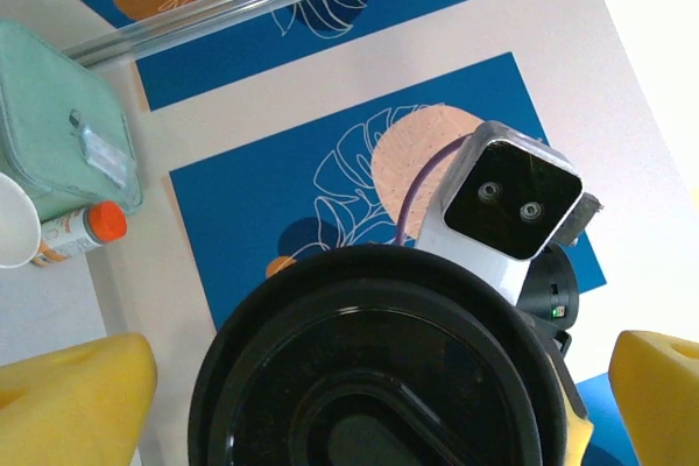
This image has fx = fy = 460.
Query: Horizontal and vertical move so the jaws point at the round black lid at pixel <373, 373>? Reply in plain English.
Result: The end effector points straight at the round black lid at pixel <373, 373> after shifting 0.2 centimetres left and 0.6 centimetres down.
